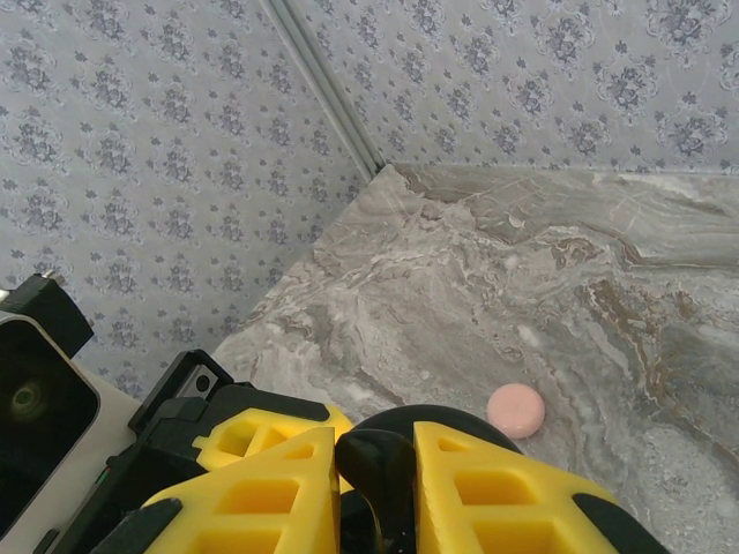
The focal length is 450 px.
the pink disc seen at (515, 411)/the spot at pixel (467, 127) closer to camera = The pink disc seen at (515, 411).
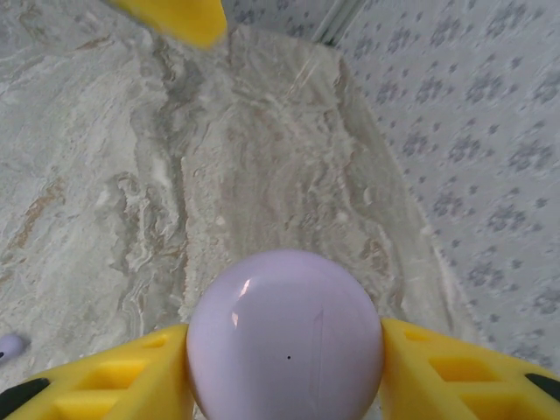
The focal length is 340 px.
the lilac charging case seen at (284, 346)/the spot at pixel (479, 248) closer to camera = The lilac charging case seen at (284, 346).
